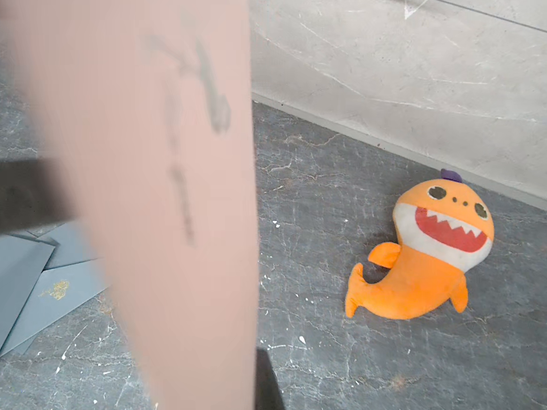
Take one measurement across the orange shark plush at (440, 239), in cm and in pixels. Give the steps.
Real size ≈ 19.3 cm
Endpoints: (389, 318), (473, 190)
Size in the image = sqrt((473 - 389)^2 + (318 - 190)^2) = 153 px
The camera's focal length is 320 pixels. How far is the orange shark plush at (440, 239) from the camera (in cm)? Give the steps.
Depth = focal length * real size / size in the image = 320 * 19.3 / 153 = 40.4 cm
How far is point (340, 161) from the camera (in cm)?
54.4
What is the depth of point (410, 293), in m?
0.393
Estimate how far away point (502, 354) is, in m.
0.410
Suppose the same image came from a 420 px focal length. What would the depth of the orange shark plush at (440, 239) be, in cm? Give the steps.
Depth = focal length * real size / size in the image = 420 * 19.3 / 153 = 53.0 cm
